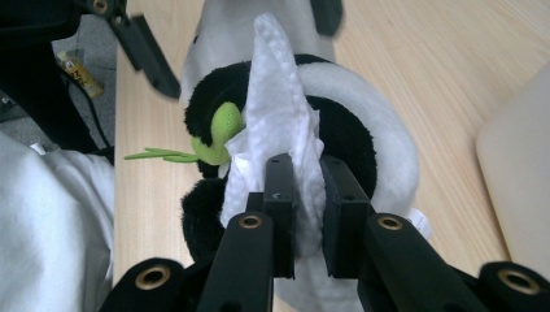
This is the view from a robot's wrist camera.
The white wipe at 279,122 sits 0.094 m from the camera.
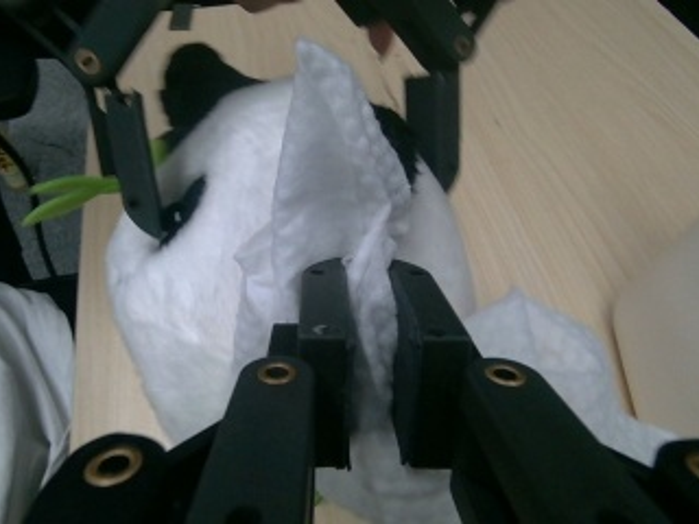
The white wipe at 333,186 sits 0.095 m from the camera.
